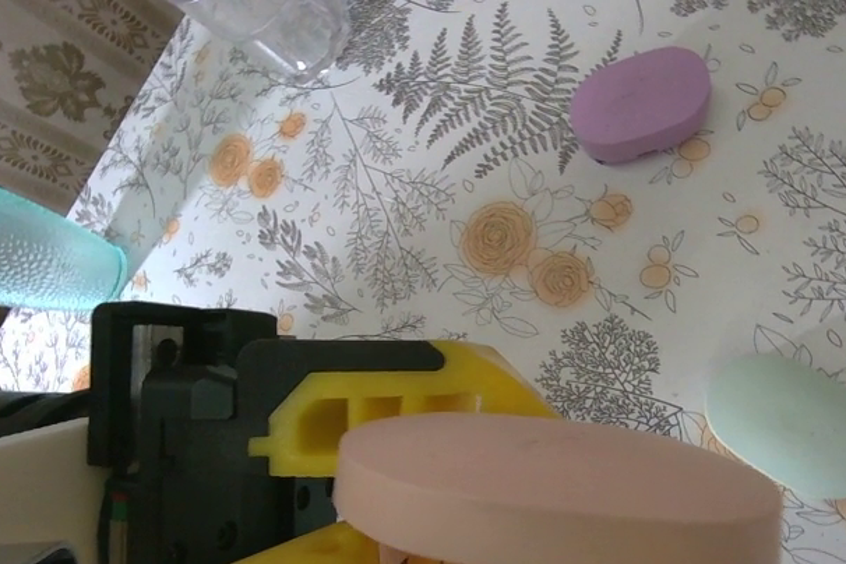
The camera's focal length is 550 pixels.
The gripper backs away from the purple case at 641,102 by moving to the left.
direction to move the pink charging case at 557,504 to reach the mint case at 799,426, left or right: right
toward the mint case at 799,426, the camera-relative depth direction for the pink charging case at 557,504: farther
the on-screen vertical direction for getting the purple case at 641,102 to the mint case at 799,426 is down
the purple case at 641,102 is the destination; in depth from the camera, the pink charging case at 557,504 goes farther
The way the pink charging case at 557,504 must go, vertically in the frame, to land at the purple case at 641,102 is up.
